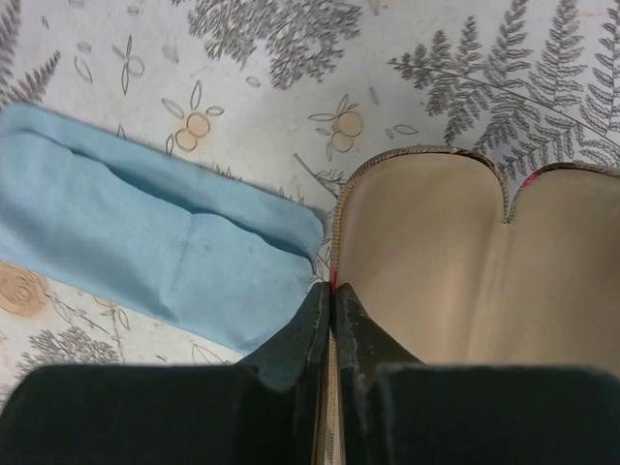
Tell me which of the spot at pixel (558,351) and the case at (153,242) is more distant from the lens. Reply in plain English.
Answer: Comparing the case at (153,242) and the spot at pixel (558,351), the more distant object is the case at (153,242).
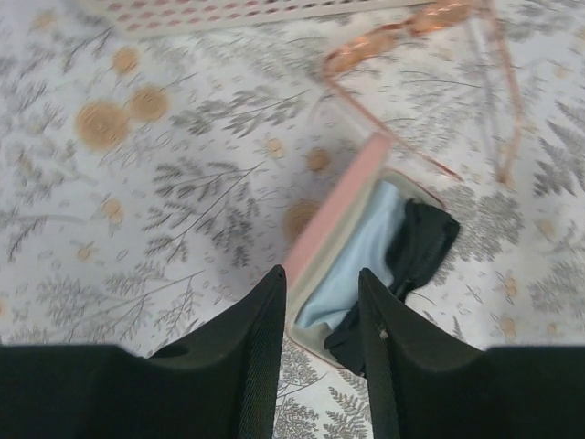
Tell me which of the dark black-framed sunglasses at (422,240) and the open pink case at (338,219) is more distant from the lens. Reply in plain English.
Answer: Comparing the open pink case at (338,219) and the dark black-framed sunglasses at (422,240), the more distant object is the dark black-framed sunglasses.
